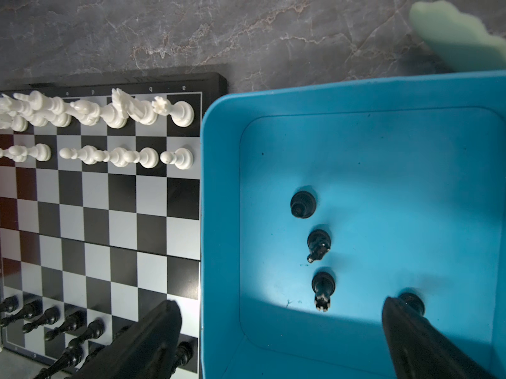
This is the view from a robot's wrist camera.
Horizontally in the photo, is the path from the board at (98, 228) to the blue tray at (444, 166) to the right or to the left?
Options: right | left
right

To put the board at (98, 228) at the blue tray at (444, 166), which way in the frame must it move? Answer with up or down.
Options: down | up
up

